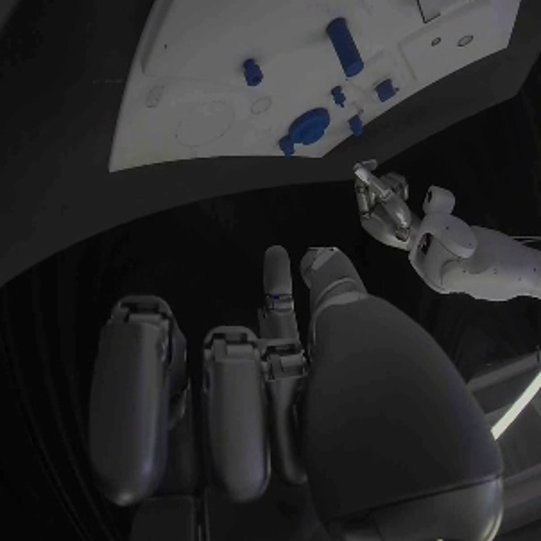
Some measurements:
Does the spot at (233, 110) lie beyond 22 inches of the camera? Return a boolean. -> False
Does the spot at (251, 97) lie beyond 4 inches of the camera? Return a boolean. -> True
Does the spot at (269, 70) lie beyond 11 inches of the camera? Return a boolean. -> False
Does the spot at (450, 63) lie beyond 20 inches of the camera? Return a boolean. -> False
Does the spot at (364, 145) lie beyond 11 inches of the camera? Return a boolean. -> True
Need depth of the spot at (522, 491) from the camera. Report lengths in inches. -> Around 29.9 inches
